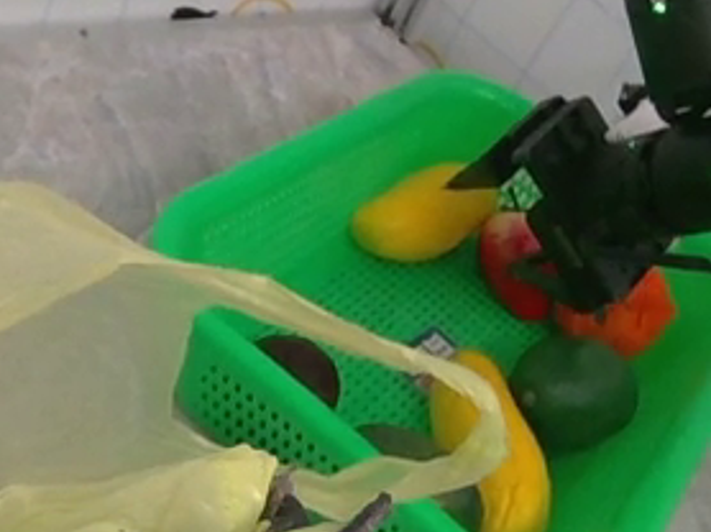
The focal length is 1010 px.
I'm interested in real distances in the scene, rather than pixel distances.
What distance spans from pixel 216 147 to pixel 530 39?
1.209ft

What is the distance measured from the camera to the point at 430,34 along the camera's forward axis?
3.320 ft

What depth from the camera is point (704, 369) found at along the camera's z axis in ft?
1.916

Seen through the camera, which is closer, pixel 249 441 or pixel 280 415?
pixel 280 415

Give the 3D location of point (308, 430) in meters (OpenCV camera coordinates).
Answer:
(-0.021, 0.070, 0.432)

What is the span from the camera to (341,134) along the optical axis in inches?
23.52

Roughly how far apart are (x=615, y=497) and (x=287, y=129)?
0.379m

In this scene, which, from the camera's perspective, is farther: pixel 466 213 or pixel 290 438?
pixel 466 213

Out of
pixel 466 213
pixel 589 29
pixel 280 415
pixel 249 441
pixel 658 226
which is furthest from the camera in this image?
pixel 589 29

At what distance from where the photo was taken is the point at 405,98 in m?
0.658

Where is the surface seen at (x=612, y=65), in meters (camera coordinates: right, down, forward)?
(0.219, -0.173, 0.884)

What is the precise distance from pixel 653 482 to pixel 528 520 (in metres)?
0.061

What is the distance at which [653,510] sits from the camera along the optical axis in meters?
0.470

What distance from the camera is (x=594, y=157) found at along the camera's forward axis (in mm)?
546

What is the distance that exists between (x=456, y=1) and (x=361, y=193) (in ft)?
1.323

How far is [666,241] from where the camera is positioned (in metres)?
0.543

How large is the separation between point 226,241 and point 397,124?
0.571 ft

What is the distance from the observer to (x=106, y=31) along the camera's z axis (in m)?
0.753

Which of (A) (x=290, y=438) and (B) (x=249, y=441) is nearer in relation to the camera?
(A) (x=290, y=438)

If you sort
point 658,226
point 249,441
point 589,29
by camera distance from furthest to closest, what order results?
point 589,29 > point 658,226 > point 249,441

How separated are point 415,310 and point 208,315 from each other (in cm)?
22.8

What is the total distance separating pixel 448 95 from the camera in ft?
2.272

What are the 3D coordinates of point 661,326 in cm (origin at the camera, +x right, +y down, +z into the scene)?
(19.1, 3.7, 66.4)
